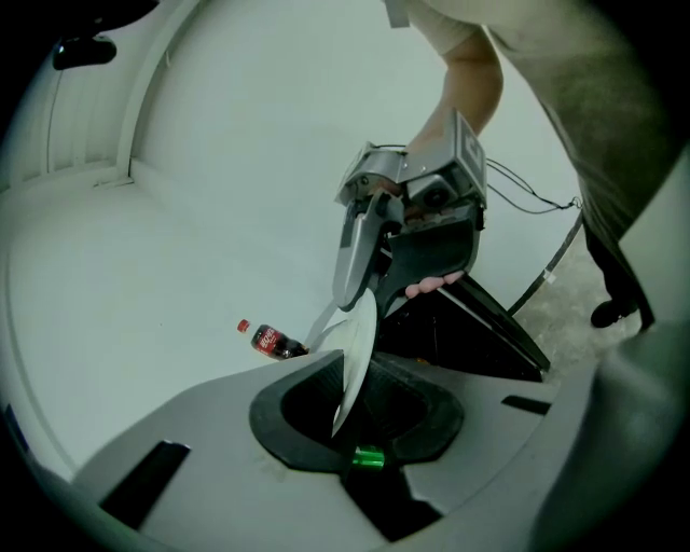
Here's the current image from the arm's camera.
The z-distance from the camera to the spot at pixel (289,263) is 0.694 m.
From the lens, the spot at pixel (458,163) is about 0.076 m away.
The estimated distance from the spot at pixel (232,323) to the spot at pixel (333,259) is 0.441 m.
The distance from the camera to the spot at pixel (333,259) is 0.671 m.
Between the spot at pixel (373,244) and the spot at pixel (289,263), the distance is 0.629 m.
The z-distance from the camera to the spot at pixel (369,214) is 0.131 m.
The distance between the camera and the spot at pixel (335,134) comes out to 0.475 m.
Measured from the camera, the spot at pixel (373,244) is 0.132 m away.
